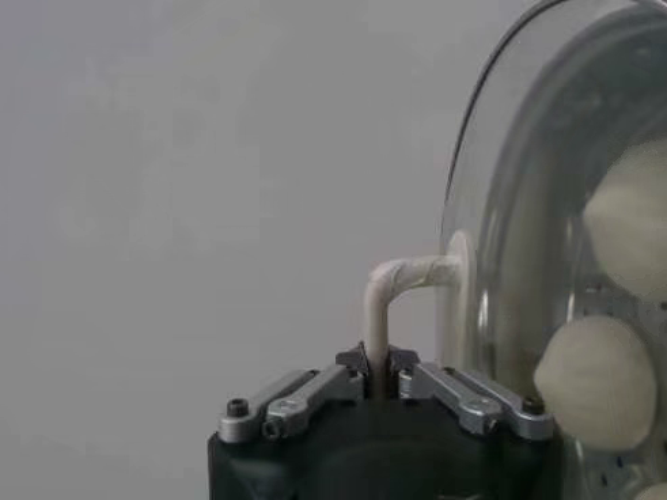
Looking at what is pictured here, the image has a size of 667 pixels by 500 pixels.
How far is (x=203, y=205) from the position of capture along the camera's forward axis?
1.702 ft

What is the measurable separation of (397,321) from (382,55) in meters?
0.309

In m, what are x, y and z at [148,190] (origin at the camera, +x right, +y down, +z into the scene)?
(-0.213, -0.068, 0.521)

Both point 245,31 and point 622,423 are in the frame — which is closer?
point 622,423

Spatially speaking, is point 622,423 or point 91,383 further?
point 91,383

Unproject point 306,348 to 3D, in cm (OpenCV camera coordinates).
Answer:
(-3.1, 11.2, 50.9)

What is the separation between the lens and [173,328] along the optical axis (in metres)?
0.515

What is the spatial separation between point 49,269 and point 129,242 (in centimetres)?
10.0

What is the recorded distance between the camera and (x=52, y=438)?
0.515 meters

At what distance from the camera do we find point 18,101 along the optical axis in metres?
0.532

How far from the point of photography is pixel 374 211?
0.512 metres

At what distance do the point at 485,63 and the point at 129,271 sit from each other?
0.476 m

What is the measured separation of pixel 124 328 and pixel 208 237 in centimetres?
14.3

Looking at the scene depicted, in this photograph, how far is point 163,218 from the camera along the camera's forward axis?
0.520 metres

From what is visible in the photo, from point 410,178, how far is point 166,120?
0.955 feet

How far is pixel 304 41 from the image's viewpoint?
1.710ft

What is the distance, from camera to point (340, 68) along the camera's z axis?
0.519 metres

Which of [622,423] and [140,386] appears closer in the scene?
[622,423]

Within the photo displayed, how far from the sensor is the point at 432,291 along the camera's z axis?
0.507 meters

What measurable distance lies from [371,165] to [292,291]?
0.559ft

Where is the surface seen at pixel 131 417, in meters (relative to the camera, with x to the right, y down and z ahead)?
(-0.230, 0.191, 0.513)
